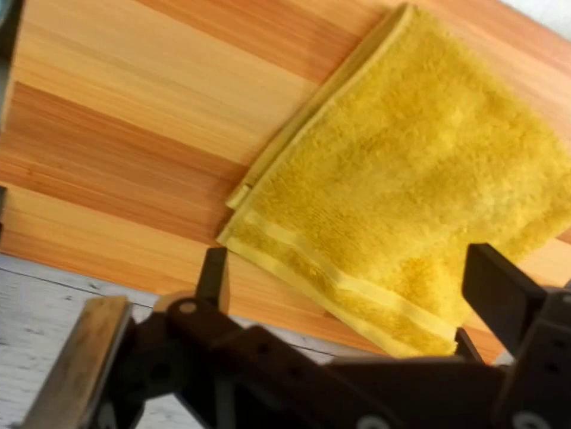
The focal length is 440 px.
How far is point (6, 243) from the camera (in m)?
0.264
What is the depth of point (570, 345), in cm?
9.0
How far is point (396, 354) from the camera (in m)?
0.325
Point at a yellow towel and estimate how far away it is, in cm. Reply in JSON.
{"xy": [419, 172], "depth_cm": 25.6}
